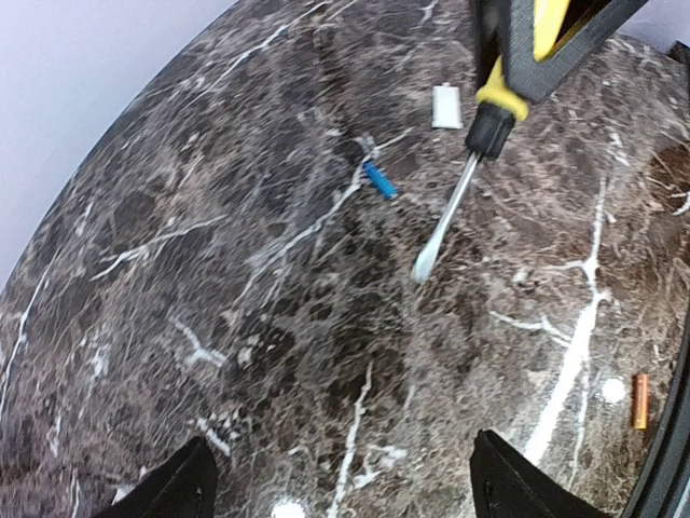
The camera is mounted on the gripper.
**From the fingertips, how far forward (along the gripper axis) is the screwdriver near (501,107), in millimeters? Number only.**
54

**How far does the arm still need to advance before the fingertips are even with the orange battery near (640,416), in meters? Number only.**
0.071

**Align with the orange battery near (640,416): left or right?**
right

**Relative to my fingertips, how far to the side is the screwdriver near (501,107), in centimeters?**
right by 5.1

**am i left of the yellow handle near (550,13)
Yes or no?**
yes

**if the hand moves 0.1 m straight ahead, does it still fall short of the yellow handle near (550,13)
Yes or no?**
no

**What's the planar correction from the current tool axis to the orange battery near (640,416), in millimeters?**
right by 229, down by 101

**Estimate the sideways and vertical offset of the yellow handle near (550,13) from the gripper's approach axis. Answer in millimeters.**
right by 68, up by 125

